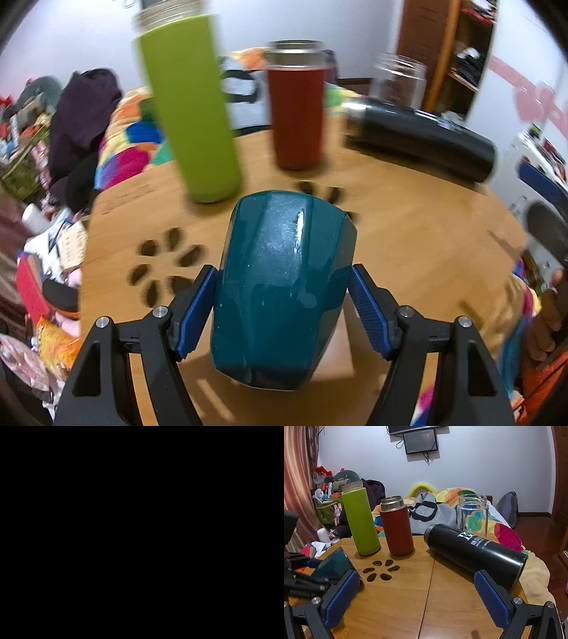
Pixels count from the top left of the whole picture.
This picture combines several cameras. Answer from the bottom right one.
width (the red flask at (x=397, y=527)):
5.9 cm
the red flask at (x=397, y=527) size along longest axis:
13.3 cm
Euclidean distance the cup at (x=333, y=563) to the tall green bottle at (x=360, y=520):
13.7 cm
